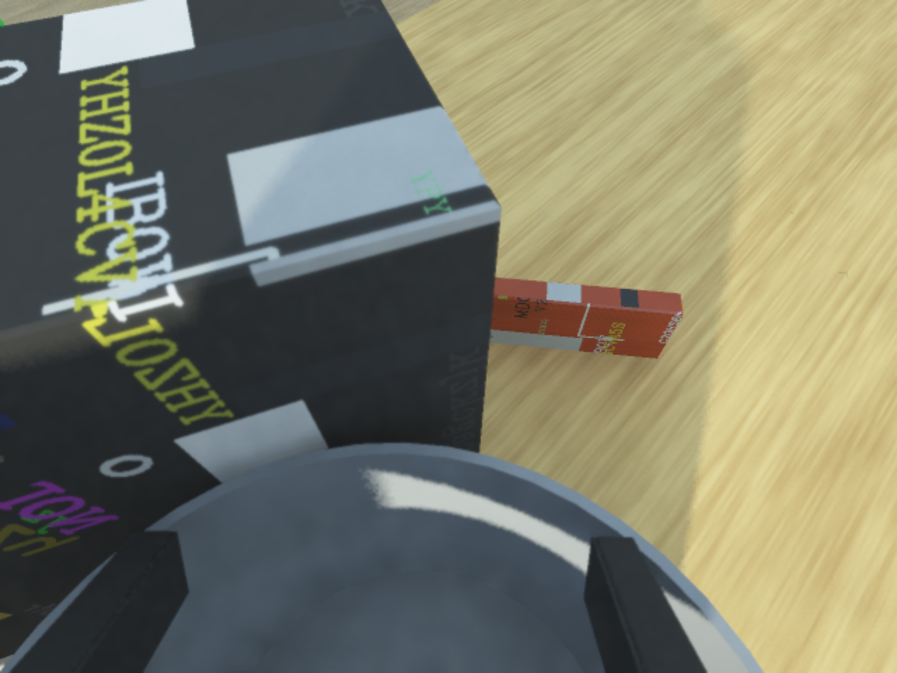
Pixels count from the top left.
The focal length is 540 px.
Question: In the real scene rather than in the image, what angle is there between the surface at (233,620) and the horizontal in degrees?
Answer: 86

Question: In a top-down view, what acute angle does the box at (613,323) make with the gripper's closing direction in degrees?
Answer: 7

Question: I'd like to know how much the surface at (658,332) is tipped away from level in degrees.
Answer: 90

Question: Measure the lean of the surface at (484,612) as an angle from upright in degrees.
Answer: 90

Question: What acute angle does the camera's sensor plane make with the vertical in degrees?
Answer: 57

